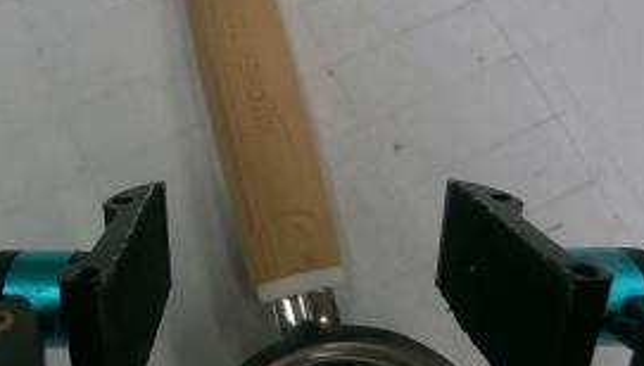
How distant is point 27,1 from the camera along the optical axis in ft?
0.454

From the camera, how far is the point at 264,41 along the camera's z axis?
0.125m

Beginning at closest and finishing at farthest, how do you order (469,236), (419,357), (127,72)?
(469,236), (419,357), (127,72)

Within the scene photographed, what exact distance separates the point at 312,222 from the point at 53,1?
9.9 cm

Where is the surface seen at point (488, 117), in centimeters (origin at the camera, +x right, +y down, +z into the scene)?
(4.4, -1.7, 14.6)

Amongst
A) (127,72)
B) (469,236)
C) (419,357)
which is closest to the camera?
(469,236)

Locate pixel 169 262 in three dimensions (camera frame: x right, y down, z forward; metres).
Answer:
(-0.037, 0.019, 0.121)

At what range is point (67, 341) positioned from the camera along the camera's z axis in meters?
0.063

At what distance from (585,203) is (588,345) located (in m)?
0.080

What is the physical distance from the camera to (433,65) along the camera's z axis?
14.8cm

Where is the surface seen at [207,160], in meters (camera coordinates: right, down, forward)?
(-0.030, -0.006, 0.134)

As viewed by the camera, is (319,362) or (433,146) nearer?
(319,362)

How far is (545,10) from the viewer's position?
0.509 ft

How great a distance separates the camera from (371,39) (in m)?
0.147

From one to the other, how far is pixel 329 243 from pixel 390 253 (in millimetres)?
26

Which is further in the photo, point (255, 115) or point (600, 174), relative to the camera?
point (600, 174)

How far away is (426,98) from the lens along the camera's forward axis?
145 mm

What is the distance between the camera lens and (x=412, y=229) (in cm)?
13.6

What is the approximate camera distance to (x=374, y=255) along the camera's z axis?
0.439 ft

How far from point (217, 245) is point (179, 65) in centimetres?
5.1

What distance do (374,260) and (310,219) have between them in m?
0.028

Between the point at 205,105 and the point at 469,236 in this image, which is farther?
the point at 205,105

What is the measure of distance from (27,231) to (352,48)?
100 mm
